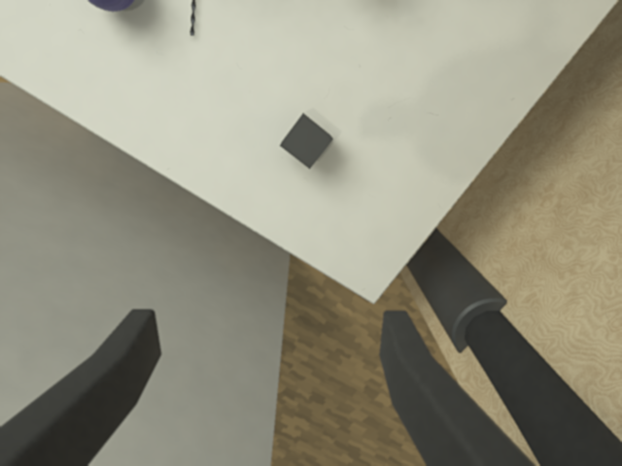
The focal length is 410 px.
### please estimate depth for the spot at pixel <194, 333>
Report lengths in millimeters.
The depth is 656 mm.

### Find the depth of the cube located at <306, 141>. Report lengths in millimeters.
I'd say 394 mm.

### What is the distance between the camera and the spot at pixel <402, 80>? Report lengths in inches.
That's 16.2 in.

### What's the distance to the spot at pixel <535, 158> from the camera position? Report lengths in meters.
The camera is 0.586 m from the spot at pixel <535, 158>.

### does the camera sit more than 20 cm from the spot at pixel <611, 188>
yes

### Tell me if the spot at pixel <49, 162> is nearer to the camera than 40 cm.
no

